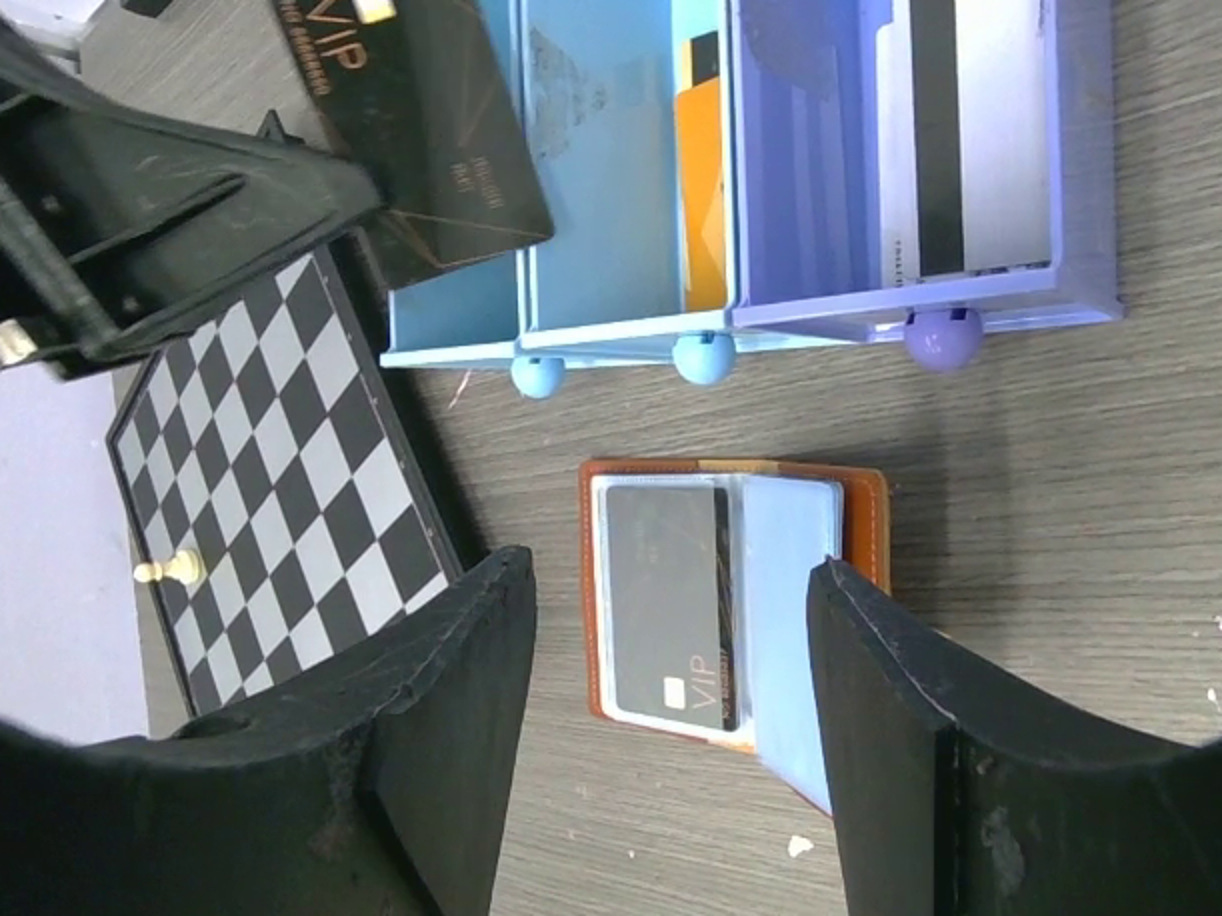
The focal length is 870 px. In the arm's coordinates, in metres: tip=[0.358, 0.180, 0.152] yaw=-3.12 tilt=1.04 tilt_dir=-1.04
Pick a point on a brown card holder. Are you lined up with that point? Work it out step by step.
Brown card holder: at (861, 483)
Spot straight below the gripper: (973, 526)
Offset right in the picture ≈ -0.015 m
Offset up in the picture ≈ 0.013 m
Picture right, in the arm's axes = (cos(yaw), sin(yaw)) = (cos(-3.12), sin(-3.12)) = (-1.000, -0.022)
Picture up, in the arm's axes = (-sin(yaw), cos(yaw)) = (0.022, -1.000)
Move = offset right * picture right + offset up * picture up = -0.015 * (-1.000, -0.022) + 0.013 * (0.022, -1.000) = (0.015, -0.013) m
Goal = tip + move = (0.358, 0.180) + (0.015, -0.013) = (0.373, 0.167) m
Length of the move = sqrt(0.015^2 + (-0.013)^2) = 0.01985 m
Lined up (within 0.02 m)? 0.01985 < 0.02, so yes
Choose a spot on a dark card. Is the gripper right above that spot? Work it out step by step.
Dark card: at (667, 593)
Spot straight below the gripper: (973, 526)
Offset right in the picture ≈ -0.106 m
Offset up in the picture ≈ -0.030 m
Picture right, in the arm's axes = (cos(yaw), sin(yaw)) = (cos(-3.12), sin(-3.12)) = (-1.000, -0.022)
Picture up, in the arm's axes = (-sin(yaw), cos(yaw)) = (0.022, -1.000)
Move = offset right * picture right + offset up * picture up = -0.106 * (-1.000, -0.022) + (-0.030) * (0.022, -1.000) = (0.105, 0.032) m
Goal = tip + move = (0.358, 0.180) + (0.105, 0.032) = (0.463, 0.212) m
Length of the move = sqrt(0.105^2 + 0.032^2) = 0.110 m
Lined up (within 0.02 m)? 0.110 >= 0.02, so no
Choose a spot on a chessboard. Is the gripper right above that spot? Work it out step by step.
Chessboard: at (273, 479)
Spot straight below the gripper: (973, 526)
Offset right in the picture ≈ -0.374 m
Offset up in the picture ≈ 0.004 m
Picture right, in the arm's axes = (cos(yaw), sin(yaw)) = (cos(-3.12), sin(-3.12)) = (-1.000, -0.022)
Picture up, in the arm's axes = (-sin(yaw), cos(yaw)) = (0.022, -1.000)
Move = offset right * picture right + offset up * picture up = -0.374 * (-1.000, -0.022) + 0.004 * (0.022, -1.000) = (0.374, 0.004) m
Goal = tip + move = (0.358, 0.180) + (0.374, 0.004) = (0.732, 0.184) m
Length of the move = sqrt(0.374^2 + 0.004^2) = 0.374 m
Lined up (within 0.02 m)? 0.374 >= 0.02, so no
